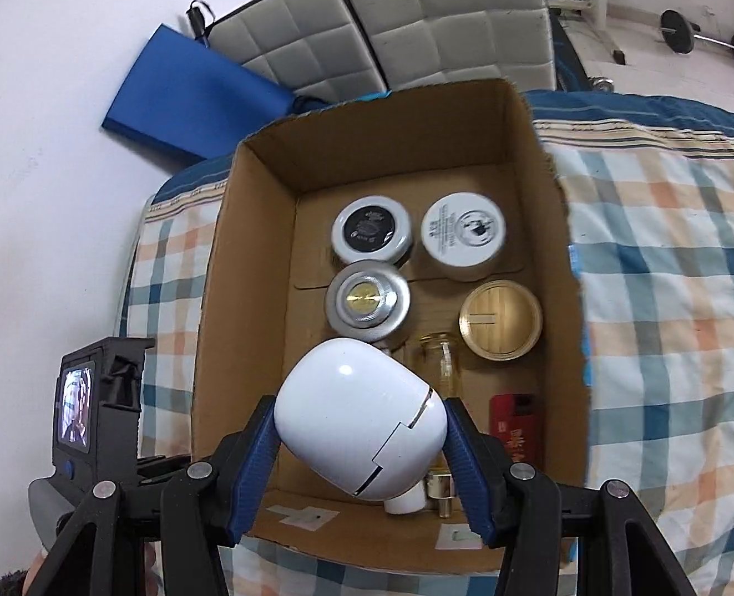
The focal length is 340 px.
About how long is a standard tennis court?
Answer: A standard tennis court is about 23.8 metres (78 feet) long.
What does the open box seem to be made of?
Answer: It seems to be made of brown cardboard.
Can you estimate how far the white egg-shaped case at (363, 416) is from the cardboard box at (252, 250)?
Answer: 24.4 centimeters
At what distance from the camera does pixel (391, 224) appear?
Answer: 30.5 centimeters
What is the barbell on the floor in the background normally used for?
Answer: Weight training
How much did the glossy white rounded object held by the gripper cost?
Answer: I can't tell its price from the photo.
